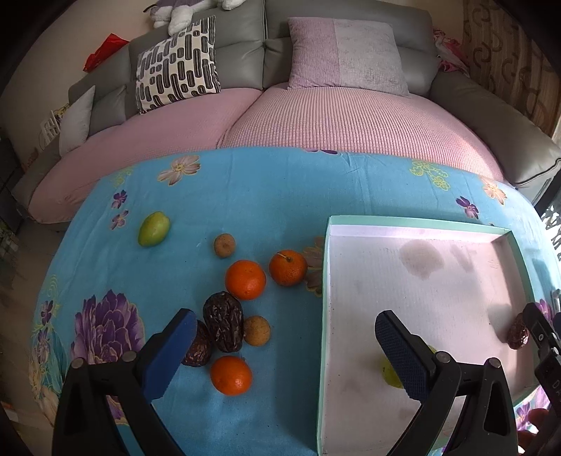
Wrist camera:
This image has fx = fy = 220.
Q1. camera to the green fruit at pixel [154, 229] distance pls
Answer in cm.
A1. 24.4

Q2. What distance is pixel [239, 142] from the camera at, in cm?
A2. 41.4

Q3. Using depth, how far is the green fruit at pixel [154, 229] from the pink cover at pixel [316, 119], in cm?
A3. 37.8

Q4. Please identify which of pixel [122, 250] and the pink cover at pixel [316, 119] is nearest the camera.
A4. pixel [122, 250]

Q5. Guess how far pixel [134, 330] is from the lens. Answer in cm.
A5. 18.8

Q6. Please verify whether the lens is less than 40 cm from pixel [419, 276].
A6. yes

